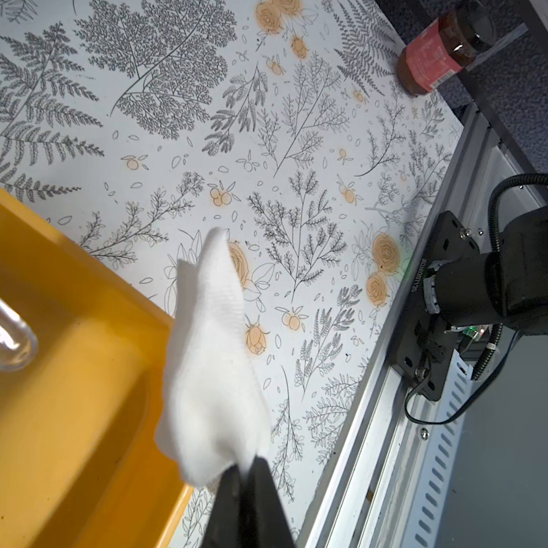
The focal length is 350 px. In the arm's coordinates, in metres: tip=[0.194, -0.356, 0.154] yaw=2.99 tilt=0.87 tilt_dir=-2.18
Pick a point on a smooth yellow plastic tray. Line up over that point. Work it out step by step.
Smooth yellow plastic tray: at (86, 398)
Where the gripper would land: (140, 426)
Gap right in the picture ≈ -0.031 m
Gap up in the picture ≈ 0.015 m
Picture right, in the arm's axes = (cos(yaw), sin(yaw)) = (cos(2.99), sin(2.99)) = (-0.989, 0.151)
Picture up, in the arm's axes = (-sin(yaw), cos(yaw)) = (-0.151, -0.989)
Move = gap right * picture right + gap up * picture up = -0.031 * (-0.989, 0.151) + 0.015 * (-0.151, -0.989) = (0.028, -0.020) m
Target = tip + move = (0.194, -0.356) + (0.028, -0.020) = (0.222, -0.376) m
Length of the move = sqrt(0.028^2 + (-0.020)^2) = 0.034 m
Lined up before moving (within 0.02 m)? 0.034 >= 0.02, so no
